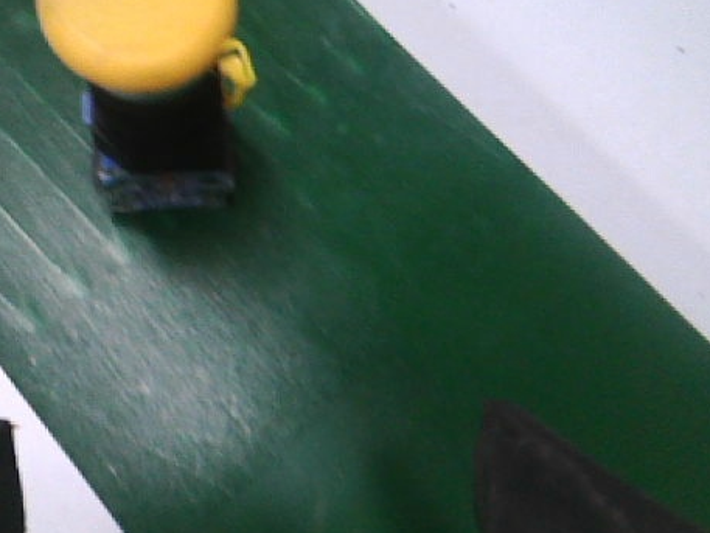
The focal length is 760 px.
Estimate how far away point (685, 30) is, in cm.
32.1
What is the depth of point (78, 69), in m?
0.144
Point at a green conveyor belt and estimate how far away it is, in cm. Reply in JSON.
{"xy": [263, 373], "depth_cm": 19.8}
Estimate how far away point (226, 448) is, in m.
0.192
